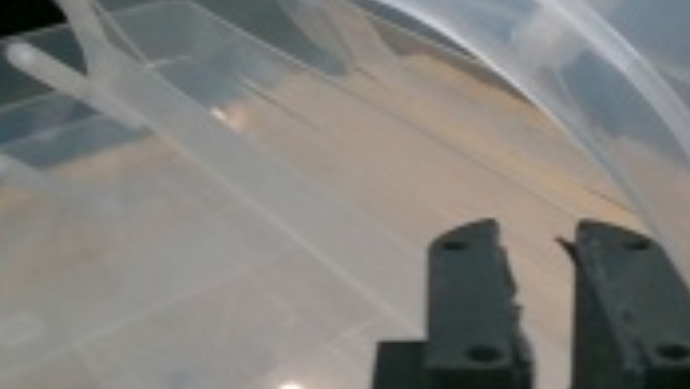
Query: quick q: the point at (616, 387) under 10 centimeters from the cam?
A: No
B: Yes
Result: B: Yes
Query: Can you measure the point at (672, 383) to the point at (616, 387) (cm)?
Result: 0.7 centimeters.
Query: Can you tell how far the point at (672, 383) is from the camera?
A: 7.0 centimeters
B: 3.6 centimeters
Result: A: 7.0 centimeters
